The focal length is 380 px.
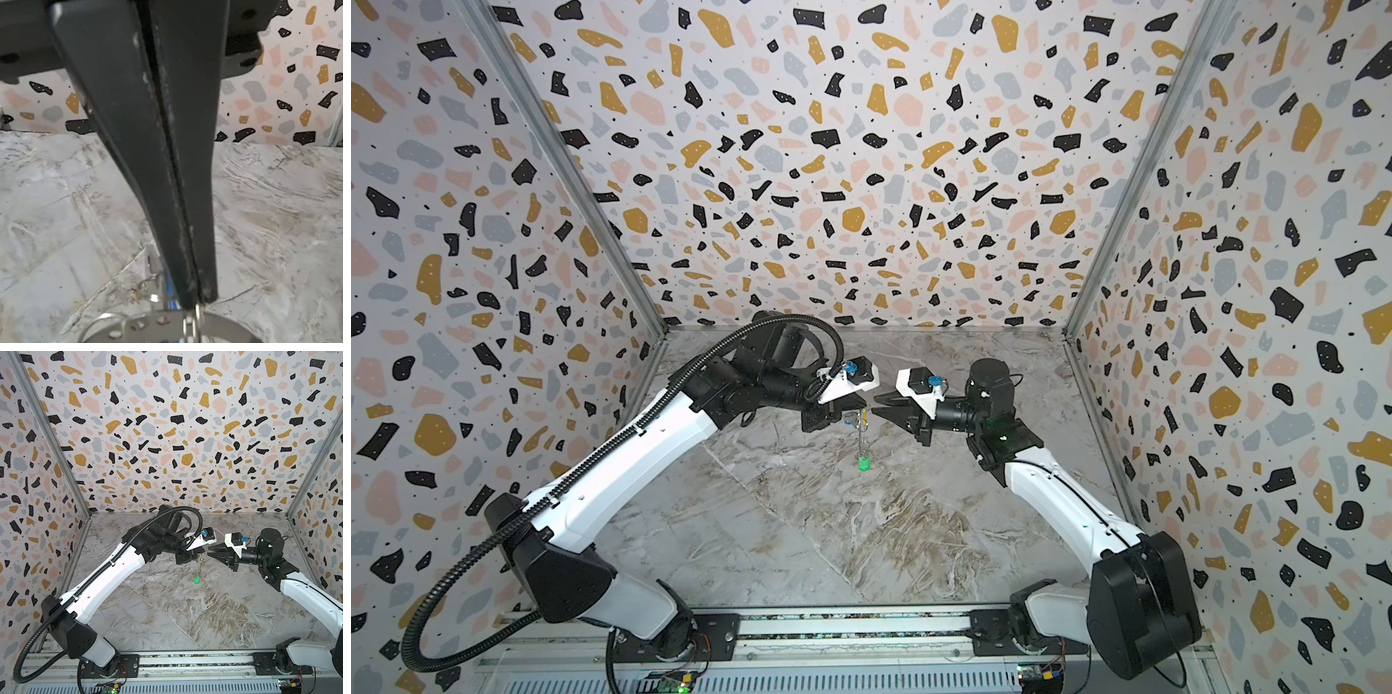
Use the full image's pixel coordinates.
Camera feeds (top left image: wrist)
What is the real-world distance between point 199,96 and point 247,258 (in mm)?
463

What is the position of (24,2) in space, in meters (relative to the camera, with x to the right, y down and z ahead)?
(-0.034, -0.038, 0.091)

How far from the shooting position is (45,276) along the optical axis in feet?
1.565

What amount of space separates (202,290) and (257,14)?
8.8 centimetres

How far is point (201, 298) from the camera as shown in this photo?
0.106 m

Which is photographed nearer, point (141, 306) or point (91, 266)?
point (141, 306)

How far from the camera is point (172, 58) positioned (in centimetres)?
9.5

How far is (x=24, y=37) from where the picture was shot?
0.102m

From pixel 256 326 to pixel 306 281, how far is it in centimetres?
10.8

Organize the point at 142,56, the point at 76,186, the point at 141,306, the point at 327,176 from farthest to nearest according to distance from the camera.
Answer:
the point at 327,176
the point at 76,186
the point at 141,306
the point at 142,56

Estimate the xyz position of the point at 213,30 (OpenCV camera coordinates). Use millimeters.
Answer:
(11, -34, 96)

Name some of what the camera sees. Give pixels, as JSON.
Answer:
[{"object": "small ring", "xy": [192, 335]}]

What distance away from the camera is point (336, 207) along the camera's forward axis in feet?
2.104

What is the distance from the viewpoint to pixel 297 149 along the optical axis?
782 mm

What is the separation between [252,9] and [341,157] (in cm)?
73.3

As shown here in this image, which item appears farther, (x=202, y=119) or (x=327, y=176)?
(x=327, y=176)

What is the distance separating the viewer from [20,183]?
0.601 metres

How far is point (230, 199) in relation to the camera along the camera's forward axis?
0.628m
